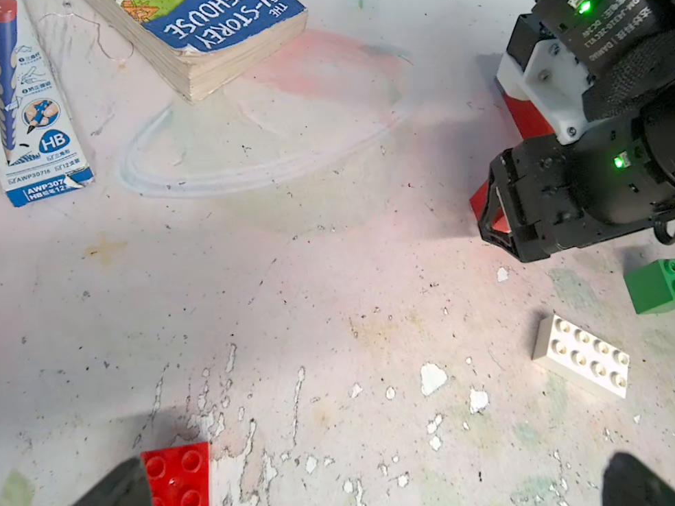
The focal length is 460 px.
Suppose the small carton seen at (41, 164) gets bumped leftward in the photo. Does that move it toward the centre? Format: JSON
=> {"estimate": "no"}
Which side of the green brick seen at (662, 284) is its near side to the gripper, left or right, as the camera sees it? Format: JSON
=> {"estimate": "left"}
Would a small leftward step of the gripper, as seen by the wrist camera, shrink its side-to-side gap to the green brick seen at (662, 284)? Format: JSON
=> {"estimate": "no"}
